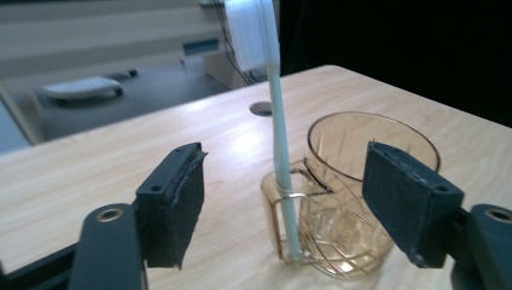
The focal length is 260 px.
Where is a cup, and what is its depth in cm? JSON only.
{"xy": [347, 243], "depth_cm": 17.0}
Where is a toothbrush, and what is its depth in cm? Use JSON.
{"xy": [249, 13], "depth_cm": 9.7}
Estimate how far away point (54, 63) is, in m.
1.12
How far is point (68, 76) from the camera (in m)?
1.17
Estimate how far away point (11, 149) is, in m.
1.16
